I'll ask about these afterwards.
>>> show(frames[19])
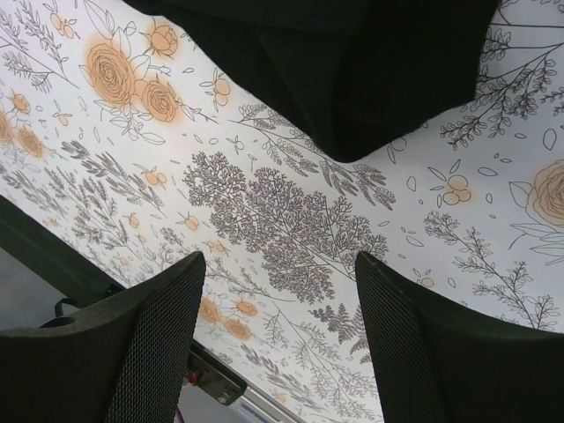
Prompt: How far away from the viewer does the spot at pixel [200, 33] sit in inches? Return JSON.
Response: {"result_in": 7.3}

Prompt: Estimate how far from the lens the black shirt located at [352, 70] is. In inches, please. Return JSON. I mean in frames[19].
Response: {"result_in": 6.2}

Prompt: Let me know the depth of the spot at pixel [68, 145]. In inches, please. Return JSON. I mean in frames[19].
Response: {"result_in": 11.6}

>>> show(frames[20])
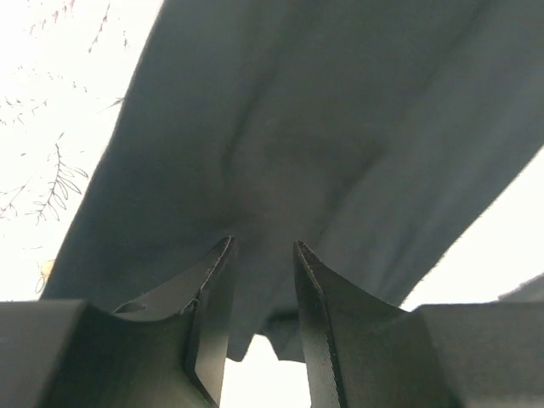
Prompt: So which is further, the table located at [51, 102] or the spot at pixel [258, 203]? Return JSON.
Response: {"result": "spot at pixel [258, 203]"}

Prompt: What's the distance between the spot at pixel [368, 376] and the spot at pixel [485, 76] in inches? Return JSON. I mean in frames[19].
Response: {"result_in": 9.7}

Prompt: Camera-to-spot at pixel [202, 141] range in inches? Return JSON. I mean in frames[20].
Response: {"result_in": 5.8}

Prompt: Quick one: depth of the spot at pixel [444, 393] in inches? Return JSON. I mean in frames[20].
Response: {"result_in": 1.1}

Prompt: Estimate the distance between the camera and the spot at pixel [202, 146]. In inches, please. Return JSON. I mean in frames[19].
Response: {"result_in": 9.3}

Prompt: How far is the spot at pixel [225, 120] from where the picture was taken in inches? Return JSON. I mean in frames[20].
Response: {"result_in": 5.8}

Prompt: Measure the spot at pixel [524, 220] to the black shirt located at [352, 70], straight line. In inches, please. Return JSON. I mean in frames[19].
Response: {"result_in": 4.6}

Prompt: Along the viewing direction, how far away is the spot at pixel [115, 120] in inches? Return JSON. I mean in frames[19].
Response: {"result_in": 10.0}

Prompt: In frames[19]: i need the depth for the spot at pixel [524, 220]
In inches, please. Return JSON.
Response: {"result_in": 6.9}

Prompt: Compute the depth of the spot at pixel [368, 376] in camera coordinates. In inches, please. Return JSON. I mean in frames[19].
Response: {"result_in": 11.6}

